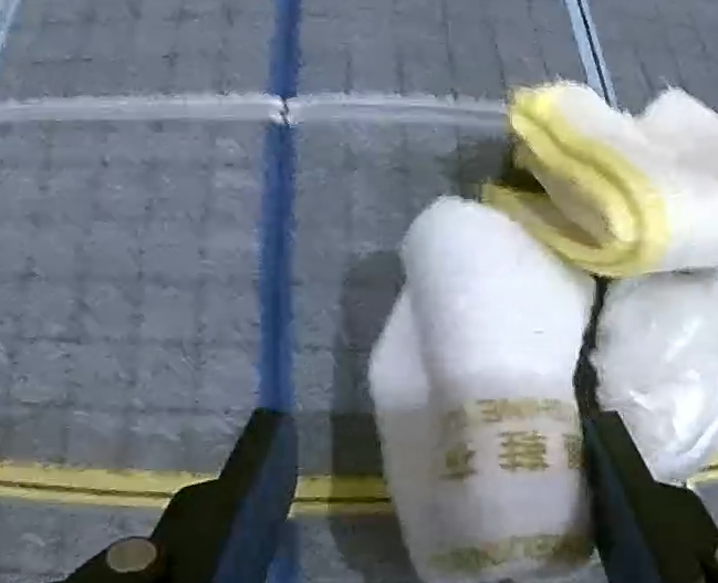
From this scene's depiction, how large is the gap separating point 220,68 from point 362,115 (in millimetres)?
47

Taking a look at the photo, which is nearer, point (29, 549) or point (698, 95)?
point (29, 549)

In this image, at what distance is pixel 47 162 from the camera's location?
0.590 ft

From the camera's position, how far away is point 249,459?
0.341 ft

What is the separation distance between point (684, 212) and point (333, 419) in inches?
3.64

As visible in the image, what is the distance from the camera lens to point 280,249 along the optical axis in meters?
0.177

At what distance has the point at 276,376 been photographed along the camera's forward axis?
164 mm

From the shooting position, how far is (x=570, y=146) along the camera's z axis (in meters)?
0.140

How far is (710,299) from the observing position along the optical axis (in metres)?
0.138

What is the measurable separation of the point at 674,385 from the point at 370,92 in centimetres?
12.2

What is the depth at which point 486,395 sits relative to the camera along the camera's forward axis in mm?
118

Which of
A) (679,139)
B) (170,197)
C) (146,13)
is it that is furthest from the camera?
(146,13)

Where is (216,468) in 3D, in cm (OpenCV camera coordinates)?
(-3.4, 4.1, 15.3)

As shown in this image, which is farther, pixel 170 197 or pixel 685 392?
pixel 170 197

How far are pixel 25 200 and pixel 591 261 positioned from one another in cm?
14.9

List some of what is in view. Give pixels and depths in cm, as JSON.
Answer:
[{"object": "plaid bedcover", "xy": [59, 197], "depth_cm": 17.6}, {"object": "white rolled towel", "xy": [501, 440], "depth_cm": 11.3}, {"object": "yellow-edged white cloth", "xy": [678, 186], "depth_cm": 12.8}]

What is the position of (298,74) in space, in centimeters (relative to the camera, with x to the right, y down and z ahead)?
(-1.9, -6.5, 19.8)

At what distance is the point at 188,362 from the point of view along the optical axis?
0.163m
